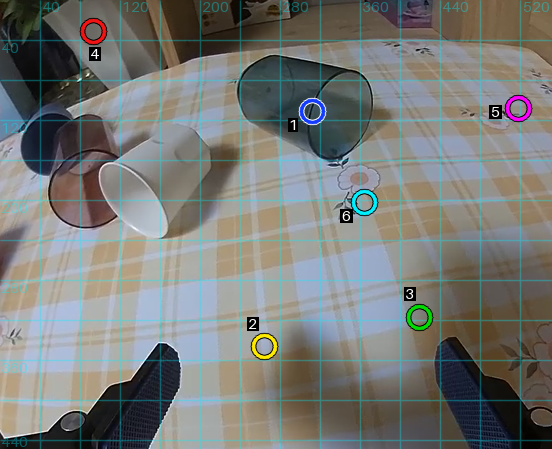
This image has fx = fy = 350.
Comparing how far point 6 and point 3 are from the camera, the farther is point 6.
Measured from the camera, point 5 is twelve inches away.
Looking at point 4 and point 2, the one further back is point 4.
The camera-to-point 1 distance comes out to nine inches.
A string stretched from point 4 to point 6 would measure seventeen inches.
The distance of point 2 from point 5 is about fourteen inches.
